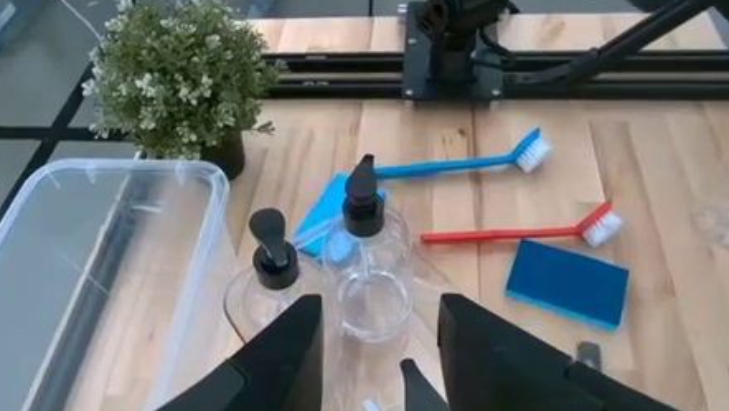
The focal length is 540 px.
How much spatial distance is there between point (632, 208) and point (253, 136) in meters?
0.46

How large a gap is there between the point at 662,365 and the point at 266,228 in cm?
38.0

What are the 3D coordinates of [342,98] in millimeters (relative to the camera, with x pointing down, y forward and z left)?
(-144, 728, 31)

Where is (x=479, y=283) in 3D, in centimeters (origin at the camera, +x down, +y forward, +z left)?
(7.8, 54.0, -11.4)

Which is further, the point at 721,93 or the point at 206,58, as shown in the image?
the point at 721,93

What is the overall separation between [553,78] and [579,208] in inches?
7.23

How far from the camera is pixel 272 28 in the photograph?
2.735 feet

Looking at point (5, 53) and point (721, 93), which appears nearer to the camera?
point (721, 93)

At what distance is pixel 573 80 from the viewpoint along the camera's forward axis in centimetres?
67.8

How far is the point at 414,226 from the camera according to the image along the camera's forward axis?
58.8 centimetres

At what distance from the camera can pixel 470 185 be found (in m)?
0.62

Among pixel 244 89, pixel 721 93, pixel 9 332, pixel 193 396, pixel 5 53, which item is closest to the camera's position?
pixel 193 396

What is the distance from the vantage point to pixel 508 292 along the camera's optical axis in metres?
0.52

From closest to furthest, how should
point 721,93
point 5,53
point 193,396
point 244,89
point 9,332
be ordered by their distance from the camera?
point 193,396 < point 9,332 < point 244,89 < point 721,93 < point 5,53

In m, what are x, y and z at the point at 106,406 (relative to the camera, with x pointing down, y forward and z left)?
(0.188, 0.477, 0.242)

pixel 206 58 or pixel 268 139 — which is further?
pixel 268 139

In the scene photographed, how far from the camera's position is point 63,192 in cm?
48.1

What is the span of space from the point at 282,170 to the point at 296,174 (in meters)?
0.02

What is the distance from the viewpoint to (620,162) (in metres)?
0.63

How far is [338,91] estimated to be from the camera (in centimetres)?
72.2

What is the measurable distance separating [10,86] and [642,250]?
8.280 feet

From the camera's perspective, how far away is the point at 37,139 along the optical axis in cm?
200.3

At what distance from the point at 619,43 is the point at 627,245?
241 mm
